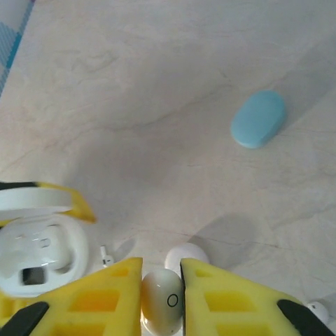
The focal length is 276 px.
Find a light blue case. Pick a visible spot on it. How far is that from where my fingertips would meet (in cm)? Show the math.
Where the fingertips would meet: pixel (162, 272), depth ~ 9.3 cm
Light blue case: pixel (258, 118), depth ~ 27.1 cm
Forward = object depth - fingertip depth = 27.1 - 9.3 = 17.8 cm
Right of the fingertips ~ 9.8 cm
Down from the fingertips ~ -8.5 cm
Total distance = sqrt(forward**2 + right**2 + down**2) = sqrt(17.8**2 + 9.8**2 + (-8.5)**2) = 22.0 cm
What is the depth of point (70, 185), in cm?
43.2
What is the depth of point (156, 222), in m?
0.337
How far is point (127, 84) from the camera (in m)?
0.412
